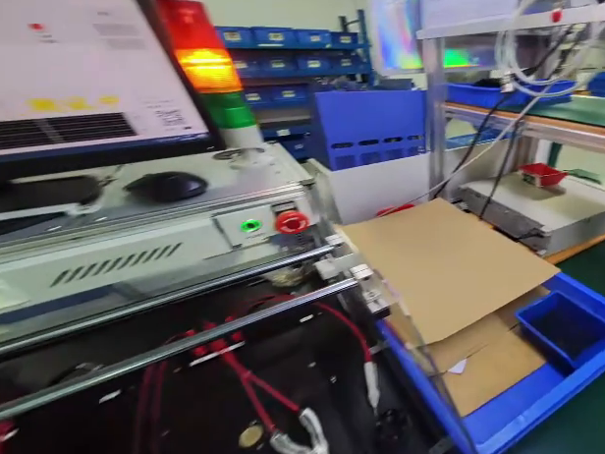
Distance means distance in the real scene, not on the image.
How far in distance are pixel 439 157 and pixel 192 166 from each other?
646 millimetres

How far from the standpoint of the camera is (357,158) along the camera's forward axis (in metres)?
0.906

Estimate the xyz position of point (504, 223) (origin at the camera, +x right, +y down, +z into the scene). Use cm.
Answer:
(59.0, 0.0, 80.7)

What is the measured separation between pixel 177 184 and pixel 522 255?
641mm

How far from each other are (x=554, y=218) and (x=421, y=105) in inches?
22.89

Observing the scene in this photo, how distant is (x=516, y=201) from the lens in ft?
2.519

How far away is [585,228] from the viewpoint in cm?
64.5

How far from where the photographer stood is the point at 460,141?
102.6 cm

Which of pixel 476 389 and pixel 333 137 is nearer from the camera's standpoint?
pixel 476 389

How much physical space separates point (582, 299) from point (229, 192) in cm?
62.9

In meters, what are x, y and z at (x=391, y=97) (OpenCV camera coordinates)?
(0.222, -0.472, 0.785)

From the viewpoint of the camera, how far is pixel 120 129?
470 mm

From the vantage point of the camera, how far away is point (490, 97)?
1.955 feet

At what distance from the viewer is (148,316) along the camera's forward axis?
0.885 meters

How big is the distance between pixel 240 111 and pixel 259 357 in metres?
0.584

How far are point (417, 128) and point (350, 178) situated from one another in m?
0.296

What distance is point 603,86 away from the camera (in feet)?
12.127

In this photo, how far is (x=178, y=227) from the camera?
0.435 m

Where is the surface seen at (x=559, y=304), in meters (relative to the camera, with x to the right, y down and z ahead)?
(0.483, 0.215, 0.499)
